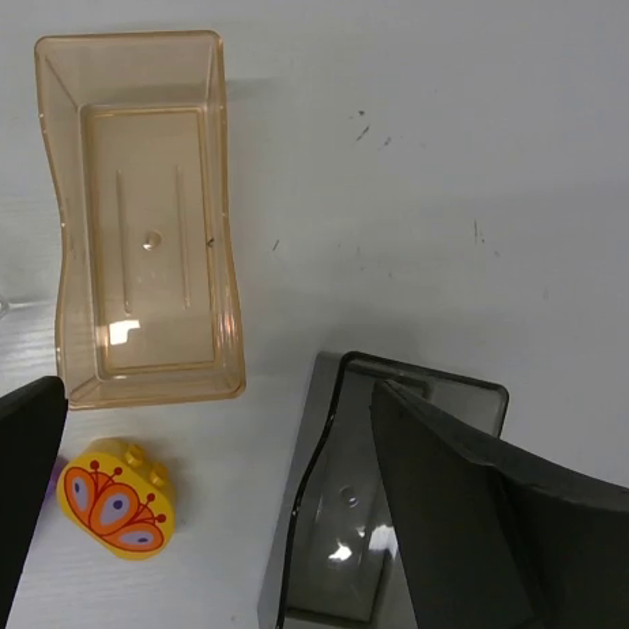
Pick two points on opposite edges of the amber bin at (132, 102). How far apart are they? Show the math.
Actual size: about 15.9 cm
Edge pixels: (127, 34), (153, 403)
Size in the image = sqrt((153 - 127)^2 + (403 - 34)^2) = 370 px
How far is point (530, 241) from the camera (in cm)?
30.8
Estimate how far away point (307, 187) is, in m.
0.298
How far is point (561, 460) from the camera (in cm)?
31.0
